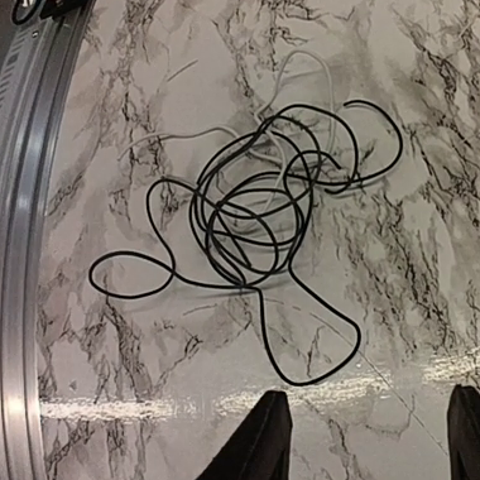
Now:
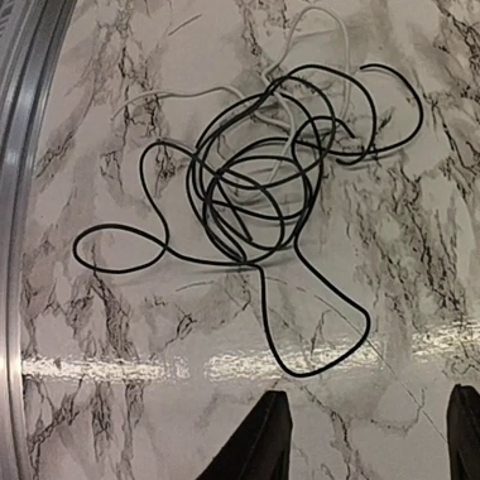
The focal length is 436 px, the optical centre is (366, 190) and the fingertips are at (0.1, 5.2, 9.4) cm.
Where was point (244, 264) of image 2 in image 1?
[244, 287]
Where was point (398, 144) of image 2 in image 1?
[380, 172]
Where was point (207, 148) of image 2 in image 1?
[207, 184]
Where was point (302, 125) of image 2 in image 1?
[292, 159]
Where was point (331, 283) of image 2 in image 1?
[325, 301]
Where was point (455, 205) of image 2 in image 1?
[435, 225]
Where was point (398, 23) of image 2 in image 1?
[377, 60]
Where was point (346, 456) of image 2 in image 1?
[344, 460]
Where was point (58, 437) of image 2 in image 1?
[75, 456]
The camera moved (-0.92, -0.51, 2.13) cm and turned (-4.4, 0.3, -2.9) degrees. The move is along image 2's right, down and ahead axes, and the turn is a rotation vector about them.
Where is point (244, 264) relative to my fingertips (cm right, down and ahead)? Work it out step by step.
Same point in image 1: (244, 287)
Lens distortion: too large to triangulate
Depth by eye ≈ 20.7 cm
Right of the camera ≈ -6.0 cm
Down from the camera ≈ 3.7 cm
From the fingertips = (right, down, depth) - fingertips = (-6.0, 3.7, 20.7) - (0.1, 5.2, 9.4) = (-6.1, -1.5, 11.3) cm
Is that point where the fingertips would close? no
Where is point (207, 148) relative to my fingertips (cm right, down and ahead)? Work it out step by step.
Same point in image 1: (207, 184)
Lens distortion: small
With the camera's turn undone = (207, 184) rotated by (4.4, -0.3, 2.9) degrees = (205, 142)
Disparity in y = 142 - 148 = -6 px, too small to triangulate
Depth by eye ≈ 22.5 cm
Right of the camera ≈ -8.6 cm
Down from the camera ≈ -2.3 cm
From the fingertips = (right, down, depth) - fingertips = (-8.6, -2.3, 22.5) - (0.1, 5.2, 9.4) = (-8.7, -7.5, 13.1) cm
Is that point where the fingertips would close? no
